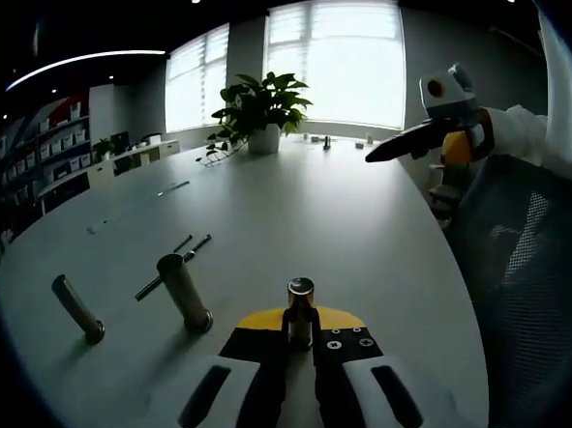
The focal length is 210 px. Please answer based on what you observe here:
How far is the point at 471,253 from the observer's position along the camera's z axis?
0.186 metres

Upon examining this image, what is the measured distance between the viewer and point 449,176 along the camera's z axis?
1533mm

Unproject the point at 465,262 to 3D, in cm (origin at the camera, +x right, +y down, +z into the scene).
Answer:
(23.9, 6.4, 19.2)

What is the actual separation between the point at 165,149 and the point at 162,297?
126.56 inches

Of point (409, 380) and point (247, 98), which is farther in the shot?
point (247, 98)

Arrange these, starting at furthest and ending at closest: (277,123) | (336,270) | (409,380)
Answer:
(277,123)
(336,270)
(409,380)

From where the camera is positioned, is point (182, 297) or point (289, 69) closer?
point (182, 297)

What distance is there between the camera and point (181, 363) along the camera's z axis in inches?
4.10

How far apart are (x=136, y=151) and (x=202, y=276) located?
133.45 inches

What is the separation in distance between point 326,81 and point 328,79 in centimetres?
3.5

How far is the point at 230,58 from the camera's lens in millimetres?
2321

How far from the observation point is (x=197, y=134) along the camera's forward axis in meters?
3.181

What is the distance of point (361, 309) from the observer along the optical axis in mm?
153

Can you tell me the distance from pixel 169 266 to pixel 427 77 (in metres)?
0.343

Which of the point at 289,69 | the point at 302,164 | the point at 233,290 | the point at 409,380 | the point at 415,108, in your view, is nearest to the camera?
the point at 409,380

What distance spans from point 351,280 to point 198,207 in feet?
0.945

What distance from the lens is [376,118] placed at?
2002 mm

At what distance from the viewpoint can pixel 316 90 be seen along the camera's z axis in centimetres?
214.9

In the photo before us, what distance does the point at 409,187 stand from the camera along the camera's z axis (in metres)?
0.452

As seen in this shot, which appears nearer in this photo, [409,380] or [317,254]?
[409,380]

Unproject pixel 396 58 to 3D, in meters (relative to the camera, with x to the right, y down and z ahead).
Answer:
(1.210, -1.793, 1.573)

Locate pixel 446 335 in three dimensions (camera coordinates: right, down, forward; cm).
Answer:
(13.3, 10.2, 10.9)

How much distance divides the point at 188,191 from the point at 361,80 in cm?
233.9
